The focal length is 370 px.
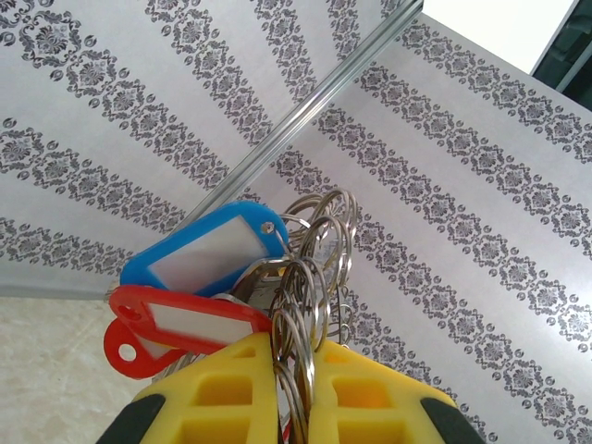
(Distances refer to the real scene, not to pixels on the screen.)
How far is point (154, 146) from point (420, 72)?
57.3 centimetres

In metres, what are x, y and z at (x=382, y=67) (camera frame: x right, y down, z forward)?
(0.206, -0.349, 0.805)

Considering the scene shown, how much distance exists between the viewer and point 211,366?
0.074m

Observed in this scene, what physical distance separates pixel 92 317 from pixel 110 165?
0.295 meters

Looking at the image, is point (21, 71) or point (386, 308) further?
point (386, 308)

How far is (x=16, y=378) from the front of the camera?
45.0 cm

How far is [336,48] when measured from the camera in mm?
760

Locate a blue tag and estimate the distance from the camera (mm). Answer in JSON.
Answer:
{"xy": [203, 250], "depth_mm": 109}

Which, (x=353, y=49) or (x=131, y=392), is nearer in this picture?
(x=131, y=392)

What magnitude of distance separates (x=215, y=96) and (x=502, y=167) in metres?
0.554

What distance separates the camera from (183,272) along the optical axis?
0.363ft

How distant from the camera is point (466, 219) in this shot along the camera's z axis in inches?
27.32

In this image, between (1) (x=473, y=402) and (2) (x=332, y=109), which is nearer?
(1) (x=473, y=402)

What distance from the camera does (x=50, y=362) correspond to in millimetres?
510

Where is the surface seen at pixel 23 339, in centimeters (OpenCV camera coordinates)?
(-37.4, 16.0, 50.5)

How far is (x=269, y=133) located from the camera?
2.657ft

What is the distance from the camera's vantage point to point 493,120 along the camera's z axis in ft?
2.361

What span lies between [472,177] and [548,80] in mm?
2155
